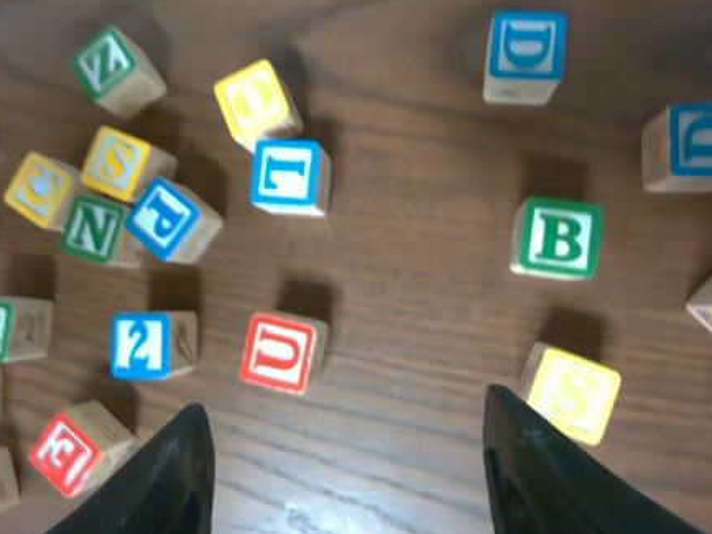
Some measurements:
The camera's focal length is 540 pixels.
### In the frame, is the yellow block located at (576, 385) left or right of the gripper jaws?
Right

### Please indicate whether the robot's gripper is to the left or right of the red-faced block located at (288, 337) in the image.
Right

